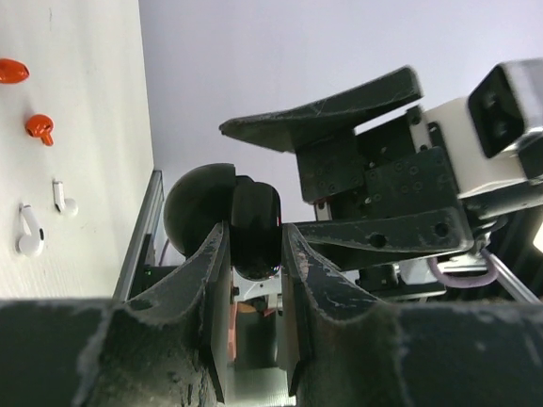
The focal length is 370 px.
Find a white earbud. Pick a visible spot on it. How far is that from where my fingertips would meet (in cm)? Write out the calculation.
Where the fingertips would meet: at (256, 227), depth ≈ 14.9 cm
White earbud: at (31, 244), depth ≈ 22.7 cm
Ahead = object depth - fingertip depth = 22.7 - 14.9 = 7.8 cm
Right of the fingertips ≈ -14.1 cm
Down from the fingertips ≈ 2.1 cm
Total distance = √(ahead² + right² + down²) = √(7.8² + (-14.1)² + 2.1²) = 16.2 cm
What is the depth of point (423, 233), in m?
0.194
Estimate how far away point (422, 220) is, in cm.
19.6
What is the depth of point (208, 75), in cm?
73.4
